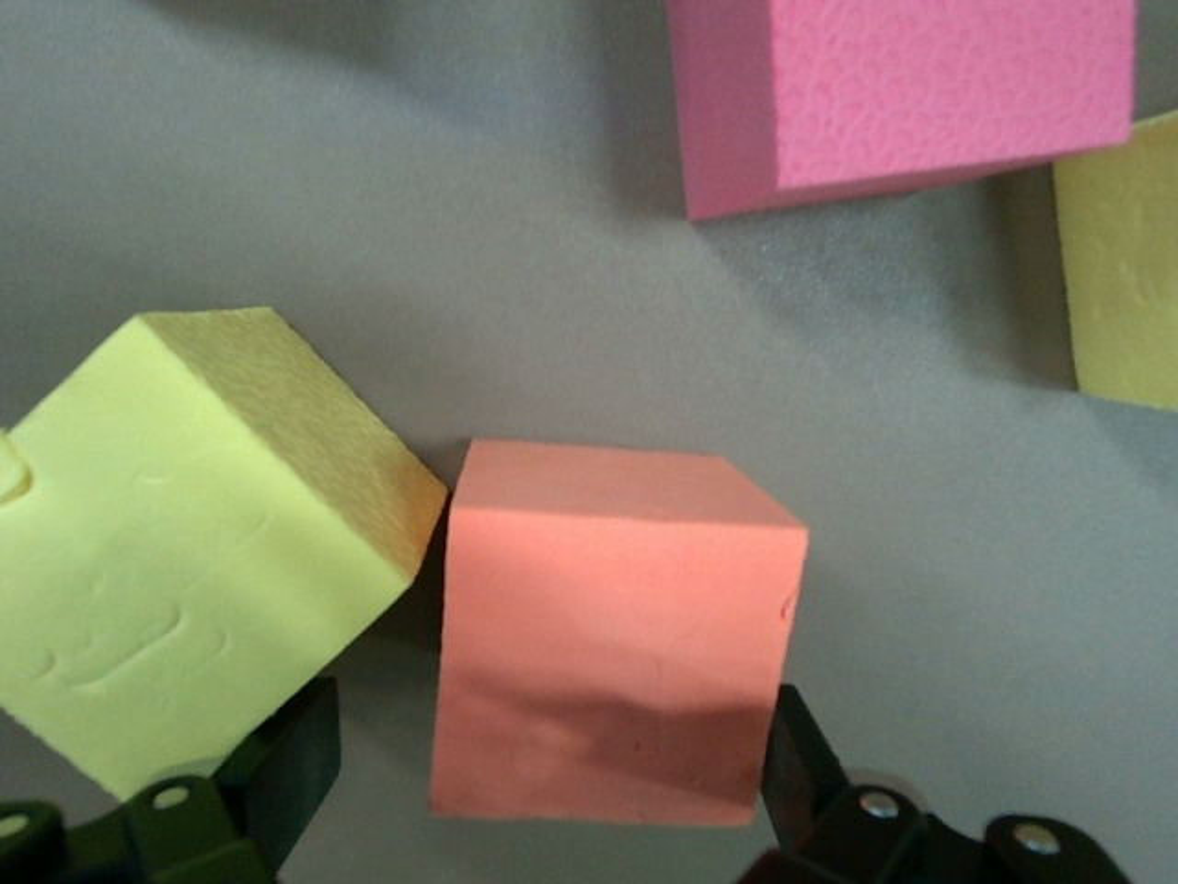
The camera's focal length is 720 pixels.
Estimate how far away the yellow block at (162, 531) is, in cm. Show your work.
Real size ≈ 5.7 cm
Endpoints: (43, 401), (303, 685)
Size in the image = sqrt((303 - 43)^2 + (685 - 401)^2) = 385 px
Depth = focal length * real size / size in the image = 720 * 5.7 / 385 = 10.7 cm
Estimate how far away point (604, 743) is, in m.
0.129
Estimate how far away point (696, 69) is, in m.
0.143
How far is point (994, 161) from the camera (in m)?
0.112
